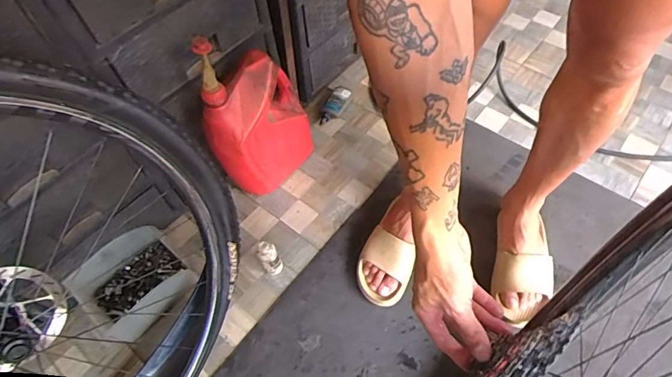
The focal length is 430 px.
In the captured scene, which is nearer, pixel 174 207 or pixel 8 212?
pixel 8 212

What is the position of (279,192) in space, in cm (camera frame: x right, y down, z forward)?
(-13.7, 1.0, 103.8)

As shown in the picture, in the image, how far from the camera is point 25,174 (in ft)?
2.206

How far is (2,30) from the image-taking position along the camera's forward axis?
1.744 feet

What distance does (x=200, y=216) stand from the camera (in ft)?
2.439

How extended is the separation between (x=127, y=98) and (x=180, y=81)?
0.767ft

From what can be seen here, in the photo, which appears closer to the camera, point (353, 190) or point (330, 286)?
point (330, 286)

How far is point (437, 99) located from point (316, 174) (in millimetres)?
756

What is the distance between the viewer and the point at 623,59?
1.632ft

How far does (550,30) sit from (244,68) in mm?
1062

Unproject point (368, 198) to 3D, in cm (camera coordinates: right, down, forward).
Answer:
(7.9, 2.4, 102.8)

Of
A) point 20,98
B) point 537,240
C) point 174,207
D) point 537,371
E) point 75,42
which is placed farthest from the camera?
point 174,207

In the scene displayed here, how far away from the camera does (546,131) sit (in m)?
0.704

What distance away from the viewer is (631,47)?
1.585 feet

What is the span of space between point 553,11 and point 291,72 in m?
0.951

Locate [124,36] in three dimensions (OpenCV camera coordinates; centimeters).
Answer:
(-33.6, -24.2, 67.6)

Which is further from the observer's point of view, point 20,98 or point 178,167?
point 178,167

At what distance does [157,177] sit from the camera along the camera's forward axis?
2.889 ft

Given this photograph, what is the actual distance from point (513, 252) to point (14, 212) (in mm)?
891

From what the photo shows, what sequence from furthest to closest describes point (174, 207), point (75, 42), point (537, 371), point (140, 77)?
point (174, 207) → point (140, 77) → point (75, 42) → point (537, 371)

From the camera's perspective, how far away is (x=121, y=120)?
0.601 m

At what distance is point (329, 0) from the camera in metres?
1.056

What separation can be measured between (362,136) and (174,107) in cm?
51.3
